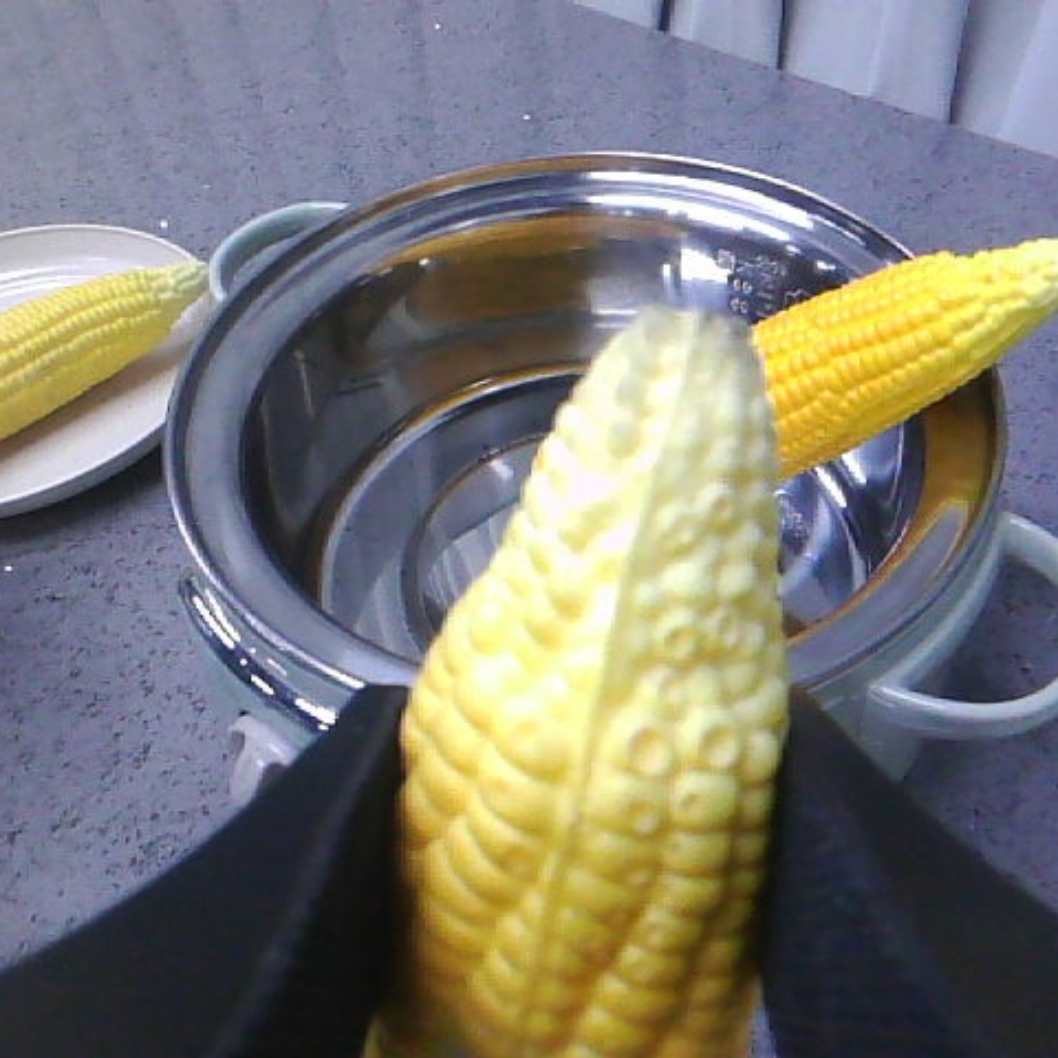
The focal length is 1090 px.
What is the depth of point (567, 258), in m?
0.404
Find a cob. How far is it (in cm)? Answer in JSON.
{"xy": [9, 369], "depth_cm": 47.1}
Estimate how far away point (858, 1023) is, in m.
0.080
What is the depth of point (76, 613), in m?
0.433
